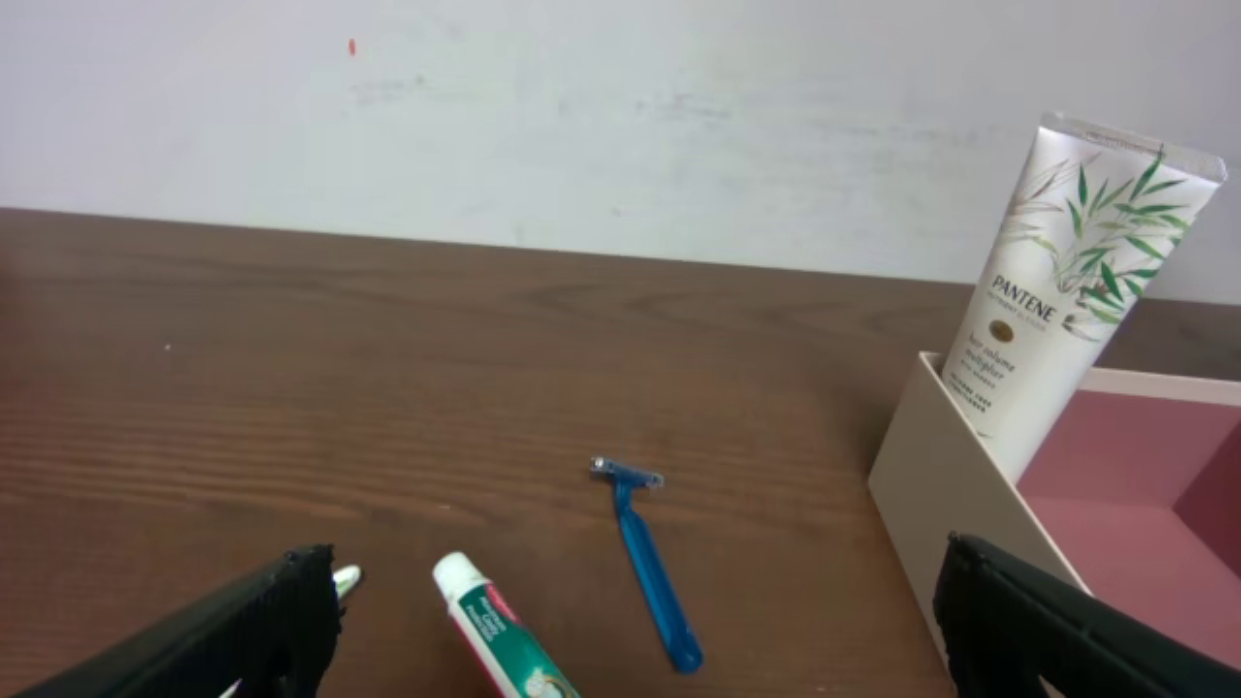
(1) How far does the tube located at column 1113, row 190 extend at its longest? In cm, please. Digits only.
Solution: 12.4
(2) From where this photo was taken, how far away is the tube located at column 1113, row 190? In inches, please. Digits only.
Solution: 9.1
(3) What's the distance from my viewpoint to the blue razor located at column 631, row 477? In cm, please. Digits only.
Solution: 35.1
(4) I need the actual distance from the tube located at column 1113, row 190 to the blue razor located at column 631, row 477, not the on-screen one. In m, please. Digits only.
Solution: 0.251
